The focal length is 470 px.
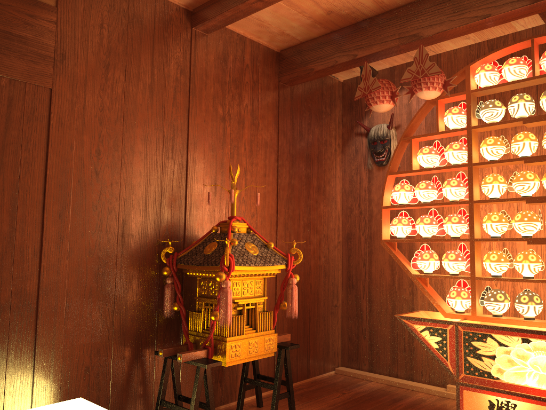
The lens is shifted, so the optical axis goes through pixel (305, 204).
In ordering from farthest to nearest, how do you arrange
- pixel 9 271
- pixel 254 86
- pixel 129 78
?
pixel 254 86, pixel 129 78, pixel 9 271

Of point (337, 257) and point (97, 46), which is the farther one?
point (337, 257)

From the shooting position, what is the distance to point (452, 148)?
2840 millimetres

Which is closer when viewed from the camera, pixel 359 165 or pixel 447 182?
pixel 447 182

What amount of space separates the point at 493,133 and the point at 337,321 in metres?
1.95

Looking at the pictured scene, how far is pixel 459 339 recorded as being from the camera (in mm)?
2607

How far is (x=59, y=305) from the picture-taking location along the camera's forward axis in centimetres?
229

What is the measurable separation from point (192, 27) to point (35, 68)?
1.04 m

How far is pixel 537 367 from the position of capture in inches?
92.2

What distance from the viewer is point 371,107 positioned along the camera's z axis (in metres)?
2.96

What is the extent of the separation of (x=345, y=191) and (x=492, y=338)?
76.3 inches

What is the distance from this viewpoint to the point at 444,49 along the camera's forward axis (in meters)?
3.58

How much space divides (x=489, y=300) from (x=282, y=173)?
67.0 inches

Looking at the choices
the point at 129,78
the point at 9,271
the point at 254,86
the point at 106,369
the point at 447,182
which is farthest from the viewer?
the point at 254,86

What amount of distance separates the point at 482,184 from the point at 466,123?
385mm

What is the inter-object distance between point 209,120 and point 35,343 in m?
1.61

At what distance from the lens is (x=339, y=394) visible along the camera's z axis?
3.33 m

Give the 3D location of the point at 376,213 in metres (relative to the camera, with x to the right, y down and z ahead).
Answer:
(0.58, 0.07, 3.90)

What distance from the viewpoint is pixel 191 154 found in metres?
2.94

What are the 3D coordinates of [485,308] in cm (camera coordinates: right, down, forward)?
(124, 72, 326)

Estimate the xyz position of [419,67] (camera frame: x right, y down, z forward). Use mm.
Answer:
(652, -790, 2711)

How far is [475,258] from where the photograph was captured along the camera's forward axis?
8.92ft

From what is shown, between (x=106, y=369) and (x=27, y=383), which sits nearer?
(x=27, y=383)
